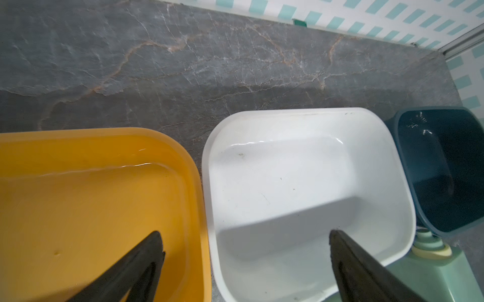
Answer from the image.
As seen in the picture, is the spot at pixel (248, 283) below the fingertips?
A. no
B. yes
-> B.
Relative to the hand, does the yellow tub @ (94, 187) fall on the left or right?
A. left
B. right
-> A.
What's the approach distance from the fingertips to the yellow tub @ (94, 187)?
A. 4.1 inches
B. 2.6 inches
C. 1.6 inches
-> B.
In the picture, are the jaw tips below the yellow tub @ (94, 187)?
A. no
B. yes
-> B.
